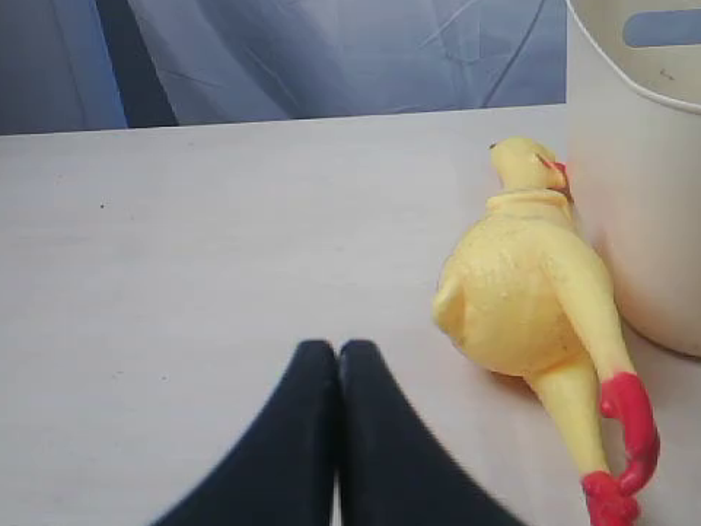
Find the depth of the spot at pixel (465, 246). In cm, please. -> Around 36.5 centimeters
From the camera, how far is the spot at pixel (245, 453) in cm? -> Around 8.4 centimeters
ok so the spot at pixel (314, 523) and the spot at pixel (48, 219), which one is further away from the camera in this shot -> The spot at pixel (48, 219)
